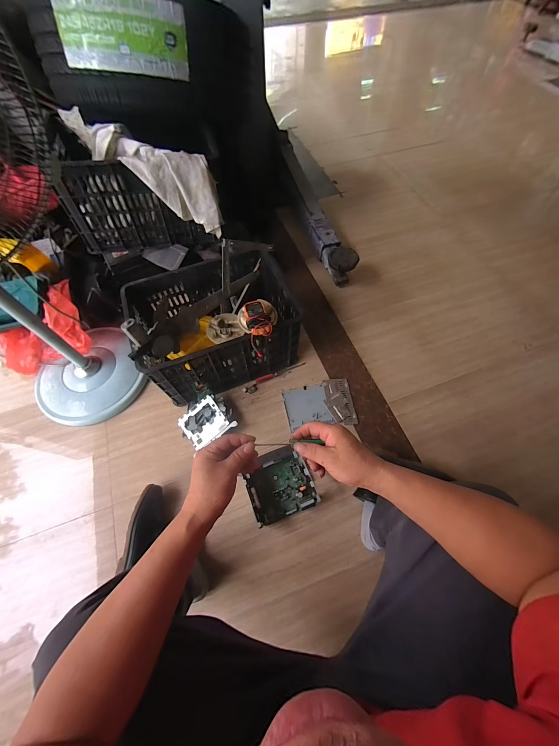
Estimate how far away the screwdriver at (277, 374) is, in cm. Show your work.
Opposite edges: (254, 382), (305, 363)
Real span across the line of sight ≈ 20.5 cm
Span in the image = √((305 - 254)² + (382 - 363)²) = 54 px
Focal length ≈ 270 px
Distance = focal length · real span / span in the image = 270 · 20.5 / 54 = 102.5 cm
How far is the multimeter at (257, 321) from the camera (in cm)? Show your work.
Opposite edges: (258, 300), (258, 337)
Real span across the line of sight ≈ 10.7 cm
Span in the image = 337 - 300 = 37 px
Distance = focal length · real span / span in the image = 270 · 10.7 / 37 = 78.1 cm
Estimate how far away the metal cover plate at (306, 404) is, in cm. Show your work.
Opposite edges: (289, 430), (335, 419)
Real span across the line of sight ≈ 16.7 cm
Span in the image = √((335 - 289)² + (430 - 419)²) = 47 px
Distance = focal length · real span / span in the image = 270 · 16.7 / 47 = 95.9 cm
